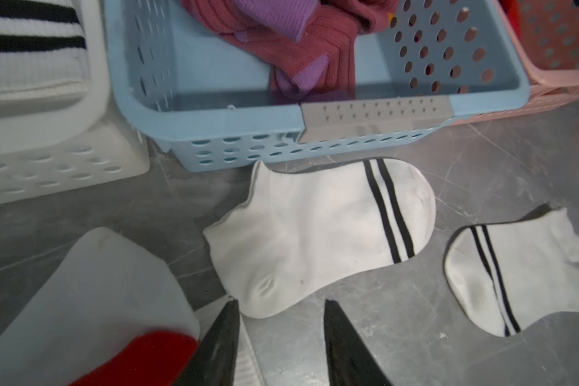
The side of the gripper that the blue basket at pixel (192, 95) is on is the left.
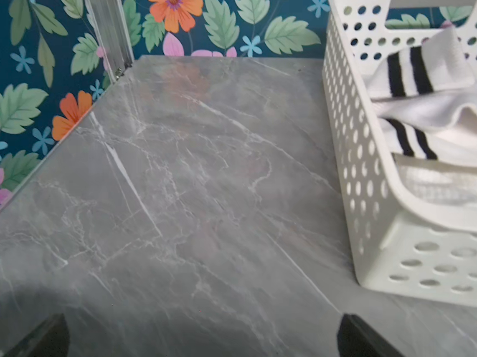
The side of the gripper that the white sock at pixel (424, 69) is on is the right.
